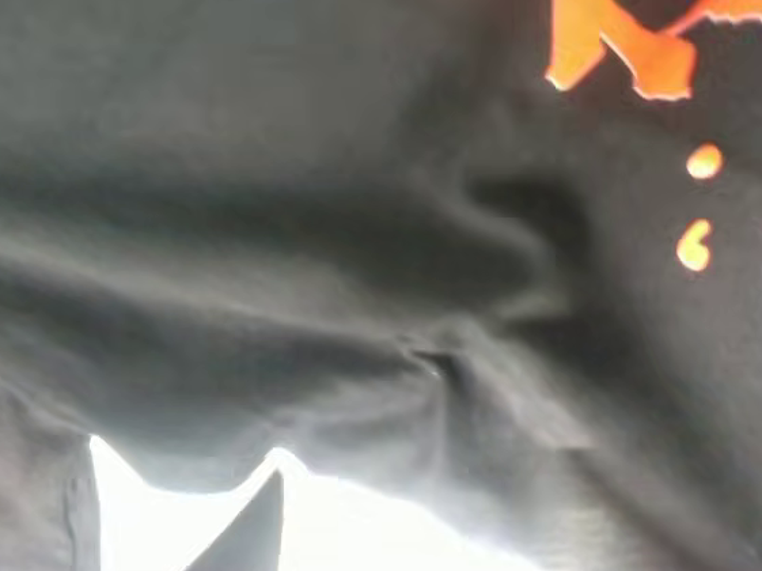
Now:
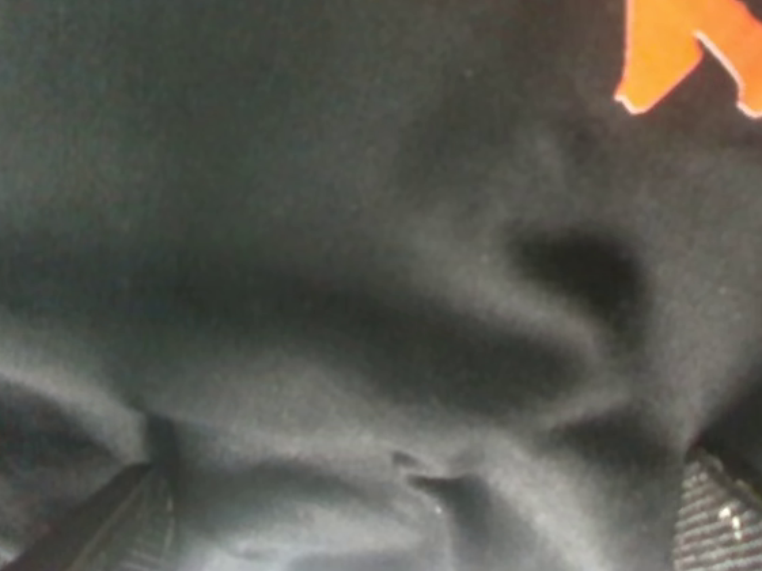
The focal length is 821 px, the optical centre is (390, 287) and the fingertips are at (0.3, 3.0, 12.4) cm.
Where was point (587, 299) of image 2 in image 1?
[534, 226]
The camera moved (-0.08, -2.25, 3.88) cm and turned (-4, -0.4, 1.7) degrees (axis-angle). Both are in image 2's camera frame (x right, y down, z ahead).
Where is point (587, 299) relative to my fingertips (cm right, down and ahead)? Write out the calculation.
Same point in image 1: (534, 226)
Lens distortion: small
Without the rotation = (534, 226) rotated by (4, 0.4, -1.7) degrees = (538, 163)
Disparity in y = 163 − 299 = -136 px
Pixels from centre = 163 − 287 = -124 px
Depth = (focal length × move down − pixels from centre × move ahead) ÷ disparity = (821 × (-2.25) − (-124) × 3.88) ÷ (-136) = (-1847.25 − (-481.12)) ÷ (-136) = -1366.13 ÷ (-136) = 10.0 cm
Right of the camera = (x − centre x) × depth ÷ focal length = (587 − 390) × 10.0 ÷ 821 = 2.4 cm
Down from the camera = (y − centre y) × depth ÷ focal length = (299 − 287) × 10.0 ÷ 821 = 0.1 cm
Offset = (right, down, depth) − fingertips = (2.4, 0.1, 10.0) − (0.3, 3.0, 12.4) = (2.1, -2.9, -2.4) cm
Is that point where the fingertips would close? no
